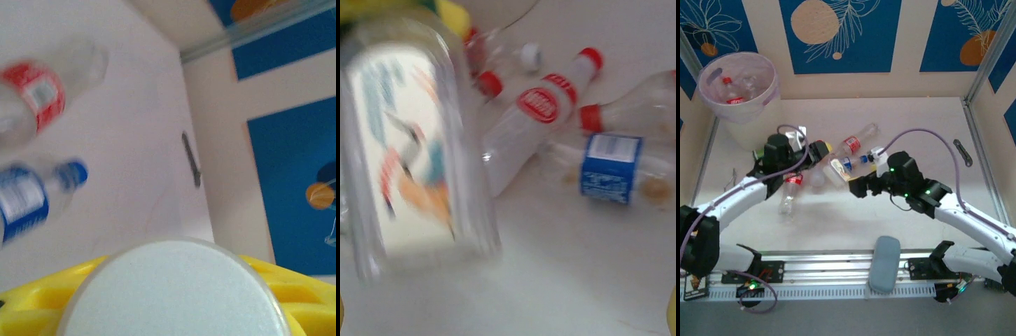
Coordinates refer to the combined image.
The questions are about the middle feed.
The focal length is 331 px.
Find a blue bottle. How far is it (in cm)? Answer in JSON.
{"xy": [628, 179], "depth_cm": 25.0}
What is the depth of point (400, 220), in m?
0.119
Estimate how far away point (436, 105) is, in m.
0.126
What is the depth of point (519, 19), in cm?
47.8
